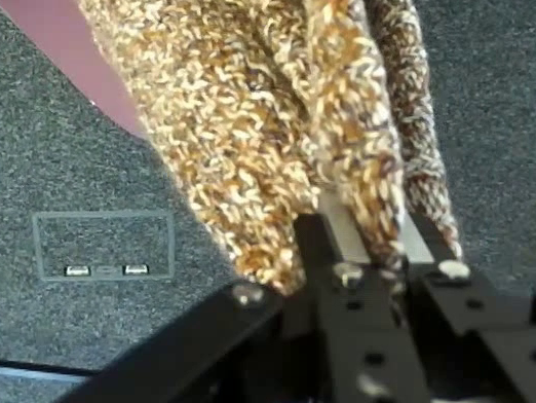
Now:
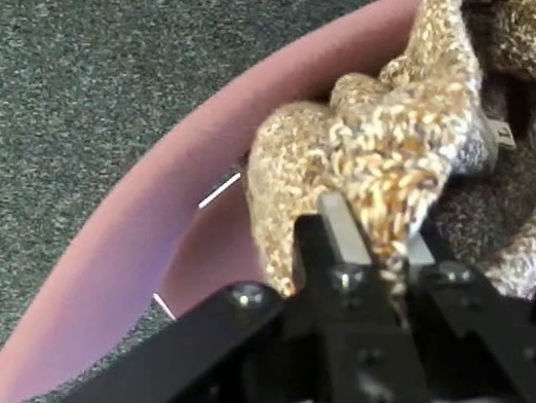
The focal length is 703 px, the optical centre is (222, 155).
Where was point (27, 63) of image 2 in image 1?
out of view
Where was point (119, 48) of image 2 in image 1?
out of view
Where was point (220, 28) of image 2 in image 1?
out of view
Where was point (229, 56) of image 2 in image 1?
out of view
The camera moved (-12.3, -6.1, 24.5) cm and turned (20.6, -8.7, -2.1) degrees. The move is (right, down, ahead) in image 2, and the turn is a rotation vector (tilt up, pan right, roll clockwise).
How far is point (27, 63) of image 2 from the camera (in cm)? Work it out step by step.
In image 1: out of view, so can't triangulate
Depth by eye ≈ 119.2 cm
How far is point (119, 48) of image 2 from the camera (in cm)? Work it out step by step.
In image 1: out of view, so can't triangulate
Depth by eye ≈ 117.3 cm
